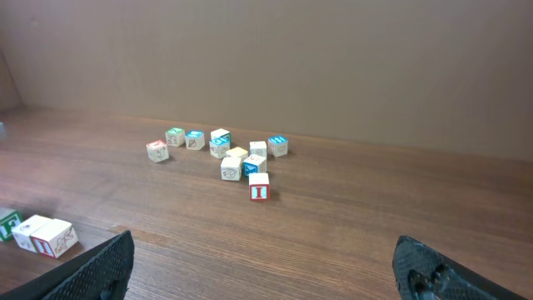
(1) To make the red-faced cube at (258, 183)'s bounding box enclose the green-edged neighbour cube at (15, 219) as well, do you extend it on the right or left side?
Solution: left
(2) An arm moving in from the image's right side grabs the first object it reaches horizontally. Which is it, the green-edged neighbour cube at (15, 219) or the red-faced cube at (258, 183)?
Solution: the red-faced cube
